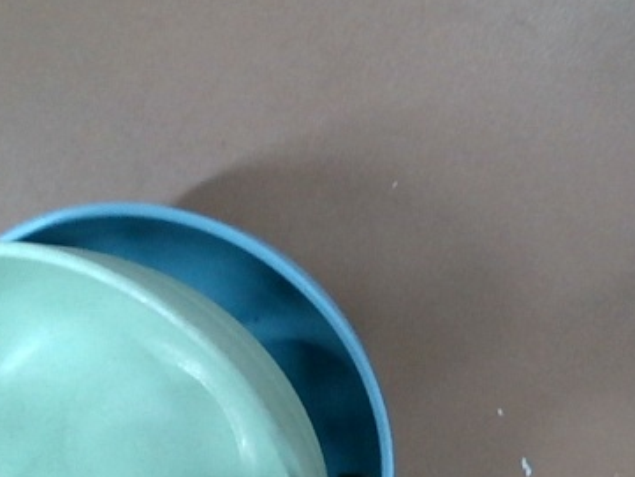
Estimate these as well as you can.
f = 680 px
Relative to the camera, the blue bowl at x=317, y=349 sits at a depth of 20 cm.
Relative to the camera, pixel x=231, y=208 sits at a depth of 22 cm.
Relative to the camera, pixel x=238, y=354 sits at a depth of 15 cm.
Relative to the camera, pixel x=299, y=7 sits at a depth of 21 cm.
